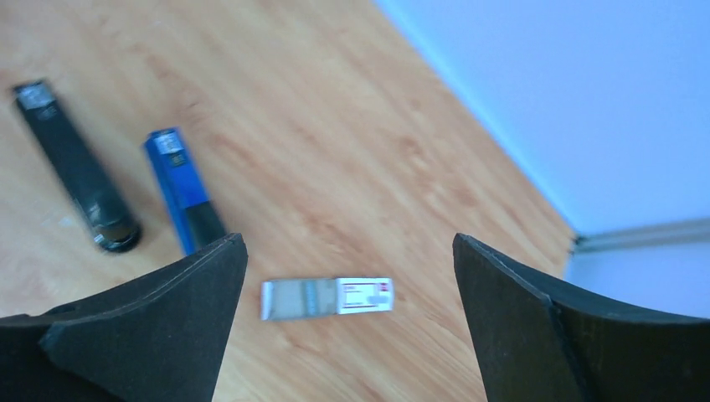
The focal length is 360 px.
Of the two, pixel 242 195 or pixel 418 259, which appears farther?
pixel 418 259

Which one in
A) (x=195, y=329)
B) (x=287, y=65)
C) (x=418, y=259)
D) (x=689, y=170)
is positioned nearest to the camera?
(x=195, y=329)

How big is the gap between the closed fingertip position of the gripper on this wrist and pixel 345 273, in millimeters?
278

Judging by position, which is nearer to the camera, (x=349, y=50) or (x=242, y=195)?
(x=242, y=195)

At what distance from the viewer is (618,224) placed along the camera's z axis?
2.091 ft

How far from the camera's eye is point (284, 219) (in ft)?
1.304

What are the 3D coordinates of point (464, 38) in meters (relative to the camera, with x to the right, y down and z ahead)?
(0.172, -0.245, 0.544)

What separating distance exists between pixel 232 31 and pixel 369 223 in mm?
282

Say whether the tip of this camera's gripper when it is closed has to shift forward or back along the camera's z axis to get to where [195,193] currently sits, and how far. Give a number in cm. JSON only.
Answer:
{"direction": "forward", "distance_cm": 16.3}

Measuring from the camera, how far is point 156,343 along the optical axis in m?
0.081

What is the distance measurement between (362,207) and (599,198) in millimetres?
449

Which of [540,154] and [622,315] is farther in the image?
[540,154]

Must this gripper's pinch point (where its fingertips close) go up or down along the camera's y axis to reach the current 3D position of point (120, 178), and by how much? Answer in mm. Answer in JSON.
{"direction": "up", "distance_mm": 37}

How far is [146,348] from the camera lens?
0.077 m

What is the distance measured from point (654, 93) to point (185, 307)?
600 mm

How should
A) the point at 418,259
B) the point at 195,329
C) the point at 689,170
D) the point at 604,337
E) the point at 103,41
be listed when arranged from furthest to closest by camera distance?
the point at 689,170, the point at 418,259, the point at 103,41, the point at 195,329, the point at 604,337

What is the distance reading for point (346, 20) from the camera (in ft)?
1.686

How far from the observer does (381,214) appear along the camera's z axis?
464 millimetres

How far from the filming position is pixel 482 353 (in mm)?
118

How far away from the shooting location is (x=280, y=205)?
398mm

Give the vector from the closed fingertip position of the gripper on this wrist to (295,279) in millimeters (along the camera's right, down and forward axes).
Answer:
(-53, 68, 235)

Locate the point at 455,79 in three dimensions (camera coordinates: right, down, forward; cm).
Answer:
(17.2, -19.9, 59.4)

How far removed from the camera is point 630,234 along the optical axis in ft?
2.060

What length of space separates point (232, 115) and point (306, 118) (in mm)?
90

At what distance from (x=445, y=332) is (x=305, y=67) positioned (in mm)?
389

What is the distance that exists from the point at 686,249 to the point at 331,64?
2.019 feet

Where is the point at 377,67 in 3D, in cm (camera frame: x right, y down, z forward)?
(3.8, -19.2, 52.4)
